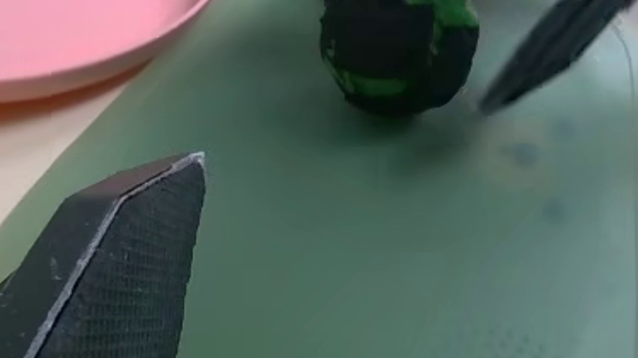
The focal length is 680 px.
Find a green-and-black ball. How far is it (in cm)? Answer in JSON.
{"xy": [400, 21], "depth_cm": 23.2}
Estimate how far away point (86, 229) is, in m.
0.071
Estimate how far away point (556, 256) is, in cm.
23.2
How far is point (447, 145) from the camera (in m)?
0.265
